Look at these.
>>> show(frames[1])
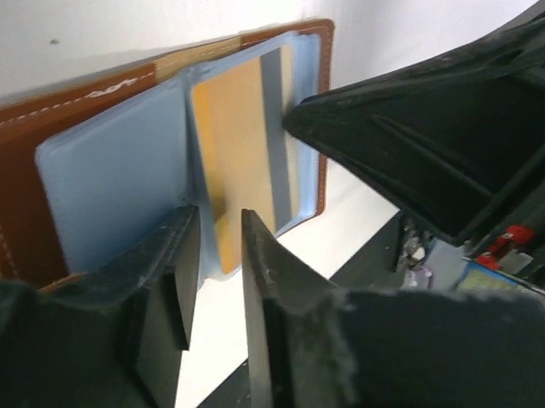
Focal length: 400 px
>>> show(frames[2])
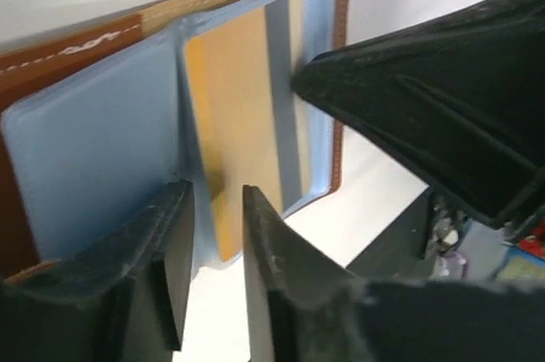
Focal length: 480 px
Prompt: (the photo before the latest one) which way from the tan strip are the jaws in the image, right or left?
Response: right

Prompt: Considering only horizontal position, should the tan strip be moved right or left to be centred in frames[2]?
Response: right

